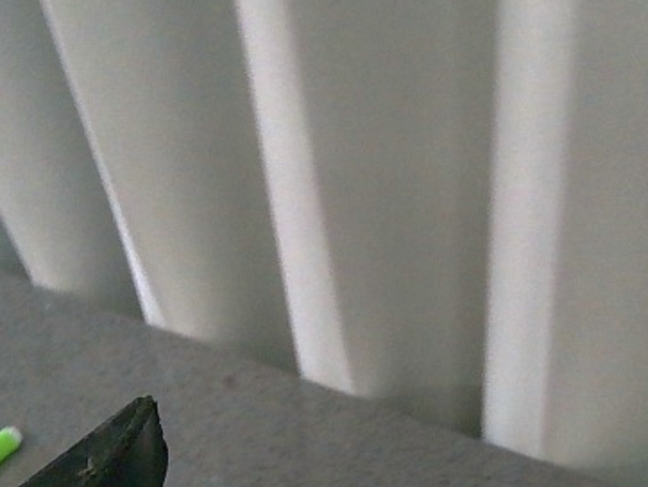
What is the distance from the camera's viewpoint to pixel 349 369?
1.580 feet

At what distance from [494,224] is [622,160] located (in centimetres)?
7.8

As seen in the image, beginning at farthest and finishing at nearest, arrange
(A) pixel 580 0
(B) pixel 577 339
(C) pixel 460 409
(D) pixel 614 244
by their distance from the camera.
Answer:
(C) pixel 460 409
(B) pixel 577 339
(D) pixel 614 244
(A) pixel 580 0

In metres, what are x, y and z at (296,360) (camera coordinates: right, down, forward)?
(-0.021, 0.090, 0.550)

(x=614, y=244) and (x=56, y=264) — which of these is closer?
(x=614, y=244)

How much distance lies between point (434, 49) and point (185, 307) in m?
0.292

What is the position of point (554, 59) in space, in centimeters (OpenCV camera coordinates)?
(9.2, -7.4, 28.0)

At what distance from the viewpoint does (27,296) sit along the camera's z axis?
0.628m

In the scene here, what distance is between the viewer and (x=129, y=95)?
45.5cm

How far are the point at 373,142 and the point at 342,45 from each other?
58mm

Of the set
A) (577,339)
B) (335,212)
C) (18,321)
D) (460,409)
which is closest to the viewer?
(577,339)

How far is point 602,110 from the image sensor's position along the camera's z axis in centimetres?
29.1

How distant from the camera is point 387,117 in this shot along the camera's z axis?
391 mm

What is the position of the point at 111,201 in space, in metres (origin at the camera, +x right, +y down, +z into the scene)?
(-0.145, -0.029, 0.507)

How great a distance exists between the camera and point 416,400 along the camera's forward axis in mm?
510

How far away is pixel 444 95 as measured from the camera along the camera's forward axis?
390 millimetres

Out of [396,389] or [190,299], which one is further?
[190,299]

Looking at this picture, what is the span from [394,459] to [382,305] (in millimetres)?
98

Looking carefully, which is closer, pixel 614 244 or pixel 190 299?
pixel 614 244

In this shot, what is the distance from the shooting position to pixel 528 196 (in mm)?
326

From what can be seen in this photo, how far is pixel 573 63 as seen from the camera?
0.914 ft

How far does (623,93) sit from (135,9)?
0.279 metres

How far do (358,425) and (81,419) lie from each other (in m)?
0.190
